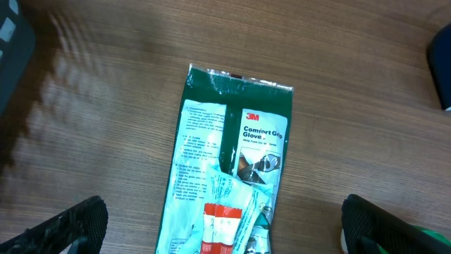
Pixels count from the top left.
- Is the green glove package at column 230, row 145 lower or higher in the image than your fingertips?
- The green glove package at column 230, row 145 is higher in the image.
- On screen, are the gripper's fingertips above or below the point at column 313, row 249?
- The gripper's fingertips appear above the point at column 313, row 249 in the 2D image.
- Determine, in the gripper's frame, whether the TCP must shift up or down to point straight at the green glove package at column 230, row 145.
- The gripper should go down.
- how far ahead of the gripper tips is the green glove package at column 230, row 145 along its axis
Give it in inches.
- Something like 6.3 inches.
